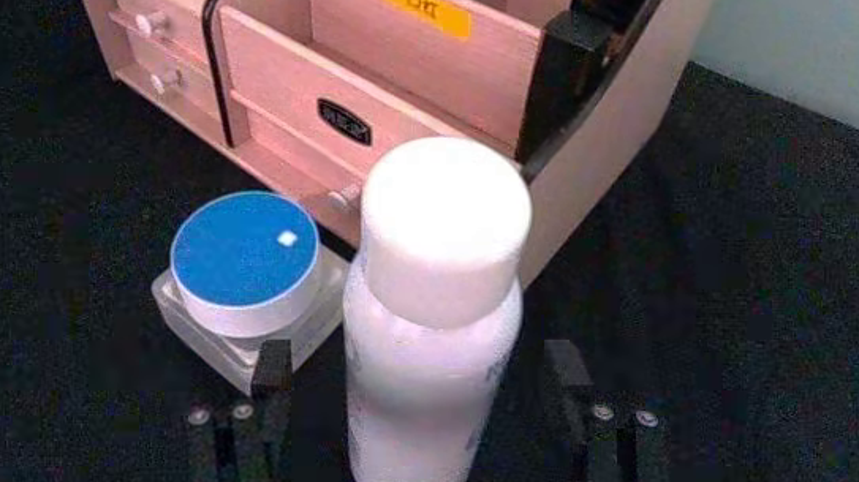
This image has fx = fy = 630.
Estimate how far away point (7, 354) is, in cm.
25.2
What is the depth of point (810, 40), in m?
0.376
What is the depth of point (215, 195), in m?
0.318
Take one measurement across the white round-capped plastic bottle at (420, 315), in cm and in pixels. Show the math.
True span ≈ 4.1 cm
Edge pixels: (343, 308), (519, 325)
Span in the image = √((519 − 343)² + (325 − 308)²) = 177 px
